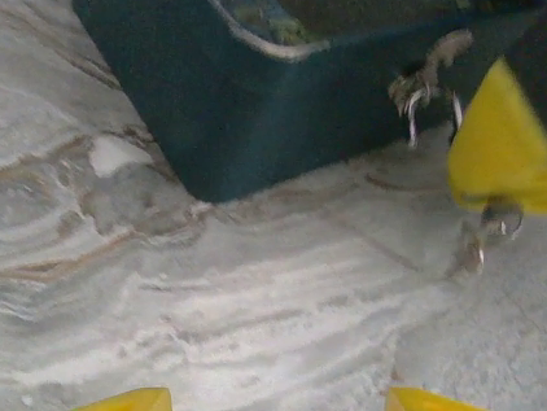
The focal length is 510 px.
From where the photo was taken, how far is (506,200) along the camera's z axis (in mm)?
140

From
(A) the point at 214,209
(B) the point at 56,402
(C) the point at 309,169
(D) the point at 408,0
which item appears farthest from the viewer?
(C) the point at 309,169

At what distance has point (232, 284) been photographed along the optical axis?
17.2cm

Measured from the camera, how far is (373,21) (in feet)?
0.49

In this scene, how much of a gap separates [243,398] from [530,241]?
160mm

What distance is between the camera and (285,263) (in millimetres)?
184

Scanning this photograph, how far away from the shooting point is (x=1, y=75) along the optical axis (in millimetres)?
189

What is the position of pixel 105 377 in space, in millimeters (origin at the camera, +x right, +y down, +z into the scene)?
(-48, 49, 142)

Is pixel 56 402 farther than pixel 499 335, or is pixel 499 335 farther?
pixel 499 335

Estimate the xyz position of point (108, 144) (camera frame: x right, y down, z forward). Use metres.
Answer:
(-0.061, -0.022, 0.188)

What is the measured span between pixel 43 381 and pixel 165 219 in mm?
66

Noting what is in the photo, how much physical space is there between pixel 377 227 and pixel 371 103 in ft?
0.18

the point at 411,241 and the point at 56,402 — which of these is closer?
the point at 56,402

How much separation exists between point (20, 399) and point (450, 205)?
186 millimetres

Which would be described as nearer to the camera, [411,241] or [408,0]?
[408,0]

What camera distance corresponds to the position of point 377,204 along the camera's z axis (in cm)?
21.7

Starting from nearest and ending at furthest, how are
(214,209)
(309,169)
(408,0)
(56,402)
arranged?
1. (56,402)
2. (408,0)
3. (214,209)
4. (309,169)

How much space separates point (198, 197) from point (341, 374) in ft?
0.26

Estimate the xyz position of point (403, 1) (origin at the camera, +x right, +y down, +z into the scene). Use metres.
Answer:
(0.040, -0.062, 0.159)

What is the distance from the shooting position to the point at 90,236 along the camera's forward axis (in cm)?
16.4

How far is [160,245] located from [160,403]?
0.09 m

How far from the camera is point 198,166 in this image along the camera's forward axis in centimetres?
17.4

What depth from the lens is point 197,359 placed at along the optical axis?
0.15m
